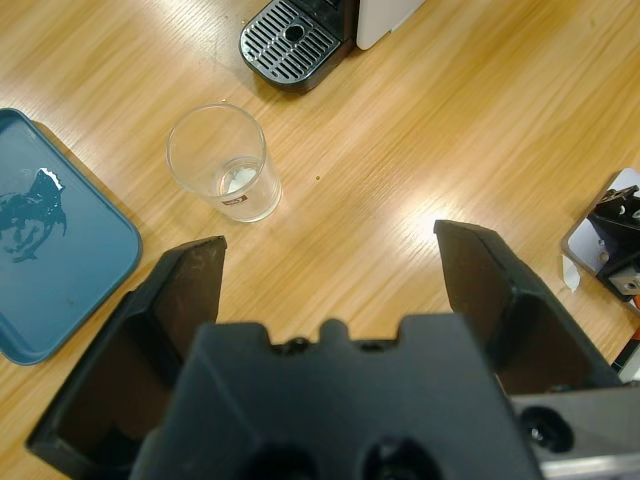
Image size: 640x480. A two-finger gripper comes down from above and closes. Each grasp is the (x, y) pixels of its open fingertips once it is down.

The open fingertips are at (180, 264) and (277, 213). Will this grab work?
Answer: No

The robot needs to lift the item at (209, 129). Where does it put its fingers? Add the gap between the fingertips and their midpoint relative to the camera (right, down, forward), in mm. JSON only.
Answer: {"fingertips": [[208, 214], [280, 156]], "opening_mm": 90, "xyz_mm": [-79, -72, 288]}

